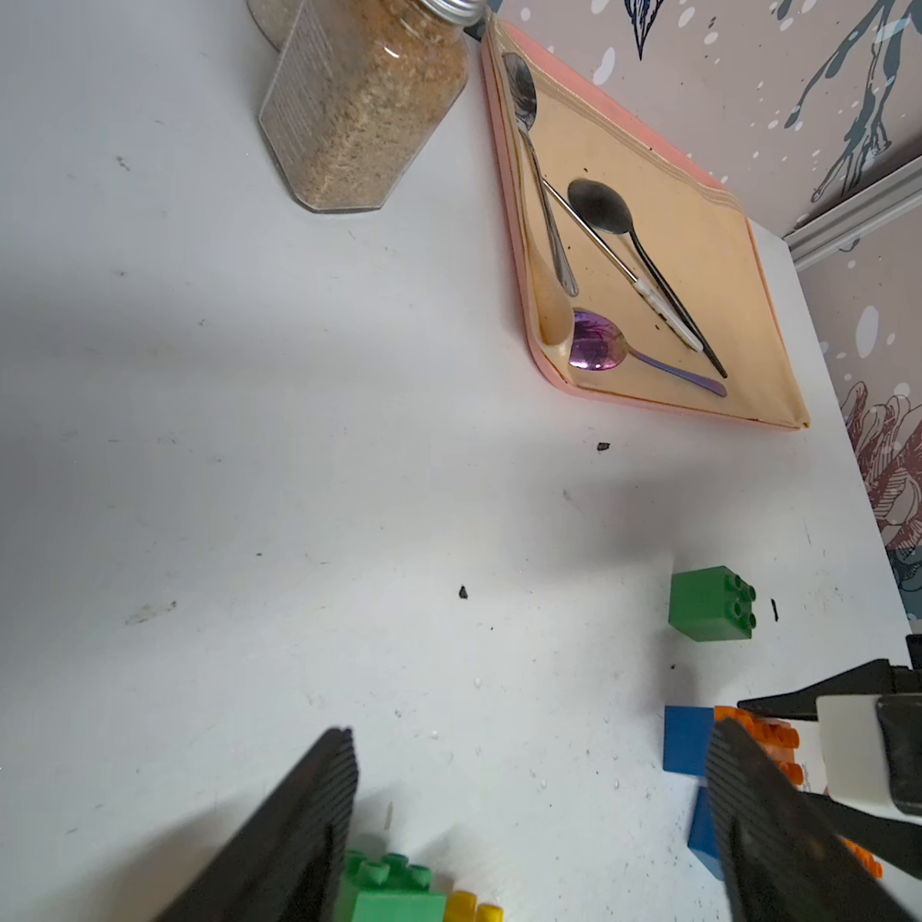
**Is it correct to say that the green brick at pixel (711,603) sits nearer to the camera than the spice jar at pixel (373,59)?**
no

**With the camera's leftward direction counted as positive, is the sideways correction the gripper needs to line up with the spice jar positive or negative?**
positive

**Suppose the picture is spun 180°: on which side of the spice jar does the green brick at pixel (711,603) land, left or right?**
left

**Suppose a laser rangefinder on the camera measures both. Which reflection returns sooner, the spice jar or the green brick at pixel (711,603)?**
the spice jar

